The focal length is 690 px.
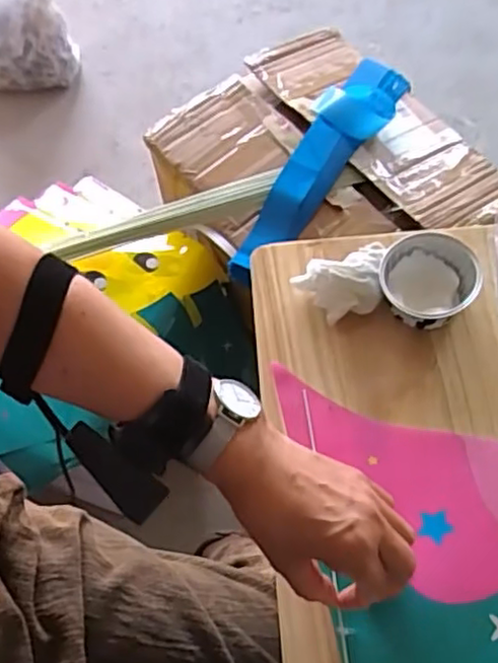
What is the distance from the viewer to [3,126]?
1596 mm

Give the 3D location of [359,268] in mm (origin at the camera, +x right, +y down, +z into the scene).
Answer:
(95, -50, 595)

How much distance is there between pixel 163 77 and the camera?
5.253ft

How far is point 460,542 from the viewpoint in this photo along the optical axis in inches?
19.36

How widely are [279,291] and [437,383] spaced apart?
0.160m

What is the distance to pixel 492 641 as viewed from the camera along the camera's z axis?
0.458 meters

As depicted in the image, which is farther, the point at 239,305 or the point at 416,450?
the point at 239,305

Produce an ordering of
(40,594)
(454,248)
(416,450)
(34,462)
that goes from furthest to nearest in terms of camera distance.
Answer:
(34,462) > (454,248) > (416,450) > (40,594)

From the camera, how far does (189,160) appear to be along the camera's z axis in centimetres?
97.0

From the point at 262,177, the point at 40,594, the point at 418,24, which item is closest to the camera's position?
the point at 40,594

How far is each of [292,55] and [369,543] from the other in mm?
846

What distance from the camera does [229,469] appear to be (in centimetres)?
40.9

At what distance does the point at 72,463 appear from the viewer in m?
0.818

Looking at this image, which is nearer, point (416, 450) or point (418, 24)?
point (416, 450)

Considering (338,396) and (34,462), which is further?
(34,462)

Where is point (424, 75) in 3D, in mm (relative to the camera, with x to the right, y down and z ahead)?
(389, -550, 1599)

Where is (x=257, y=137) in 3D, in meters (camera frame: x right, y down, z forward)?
(0.012, -0.254, 0.973)

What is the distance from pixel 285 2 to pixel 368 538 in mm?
1562

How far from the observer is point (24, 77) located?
1.533m

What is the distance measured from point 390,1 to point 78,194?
39.32 inches

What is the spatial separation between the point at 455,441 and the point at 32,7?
4.353 feet

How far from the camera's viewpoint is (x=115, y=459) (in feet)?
1.343

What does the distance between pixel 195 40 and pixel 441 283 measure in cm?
122.7
